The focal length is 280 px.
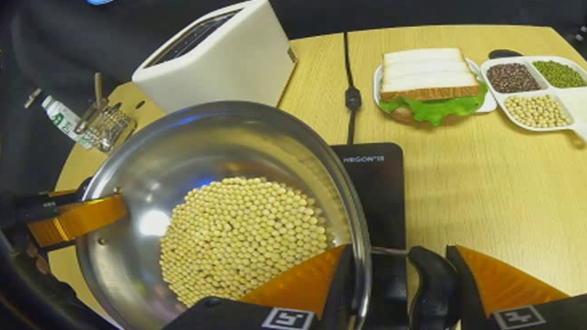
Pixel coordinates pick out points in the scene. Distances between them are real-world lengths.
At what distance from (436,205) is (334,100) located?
0.190 m

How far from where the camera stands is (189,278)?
20.5 centimetres

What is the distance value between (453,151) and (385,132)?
73mm

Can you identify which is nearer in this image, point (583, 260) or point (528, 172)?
point (583, 260)

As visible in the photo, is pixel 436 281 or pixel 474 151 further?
pixel 474 151

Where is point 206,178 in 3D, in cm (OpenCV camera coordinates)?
(-8.8, 1.4, 25.6)

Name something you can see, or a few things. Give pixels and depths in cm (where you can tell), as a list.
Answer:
- matching handle [433,300]: 8.8 cm
- black induction cooktop [376,183]
- wooden table [543,201]: 15.5 cm

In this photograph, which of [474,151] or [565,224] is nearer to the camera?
[565,224]

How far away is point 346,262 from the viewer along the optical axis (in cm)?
11.9

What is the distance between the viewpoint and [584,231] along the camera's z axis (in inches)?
4.70

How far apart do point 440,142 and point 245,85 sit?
8.65 inches

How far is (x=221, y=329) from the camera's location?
0.218 feet

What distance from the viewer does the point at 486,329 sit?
0.167ft

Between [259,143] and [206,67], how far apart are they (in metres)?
0.105

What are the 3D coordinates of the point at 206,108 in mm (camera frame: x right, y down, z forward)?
(-79, -51, 218)

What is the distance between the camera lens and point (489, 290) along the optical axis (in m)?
0.071

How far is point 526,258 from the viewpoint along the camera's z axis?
141mm

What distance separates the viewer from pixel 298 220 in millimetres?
204
